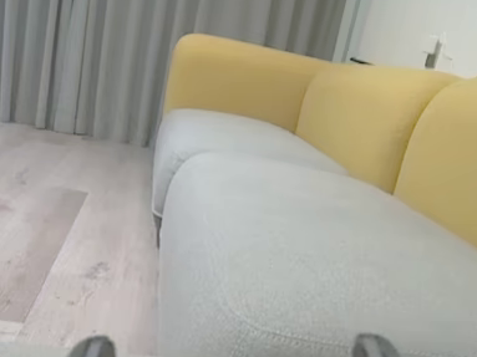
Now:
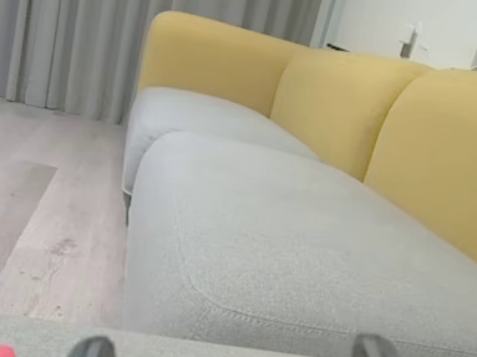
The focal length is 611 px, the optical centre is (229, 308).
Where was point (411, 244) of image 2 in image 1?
[447, 257]
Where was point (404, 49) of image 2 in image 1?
[428, 59]
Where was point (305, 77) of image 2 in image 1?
[330, 92]
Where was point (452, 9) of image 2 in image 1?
[476, 18]
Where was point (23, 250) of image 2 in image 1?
[57, 275]
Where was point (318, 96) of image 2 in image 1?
[343, 111]
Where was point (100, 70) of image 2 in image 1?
[126, 94]
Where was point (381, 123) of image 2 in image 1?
[409, 135]
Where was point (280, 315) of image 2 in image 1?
[319, 335]
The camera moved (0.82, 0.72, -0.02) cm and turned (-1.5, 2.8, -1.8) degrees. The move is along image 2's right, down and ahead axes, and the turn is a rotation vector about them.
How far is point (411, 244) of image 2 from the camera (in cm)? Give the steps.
Same point in image 1: (447, 257)
Lens distortion: small
Corrected for the turn = (447, 257) rotated by (1.5, -2.8, 1.8) degrees = (416, 248)
Shift in x = 416 − 411 = 5 px, too small to triangulate
Depth ≈ 92.9 cm
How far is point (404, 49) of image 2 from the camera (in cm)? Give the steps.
Same point in image 1: (428, 59)
Lens distortion: small
Corrected for the turn = (428, 59) rotated by (1.5, -2.8, 1.8) degrees = (405, 50)
Shift in x = 405 − 404 = 1 px, too small to triangulate
Depth ≈ 228.7 cm
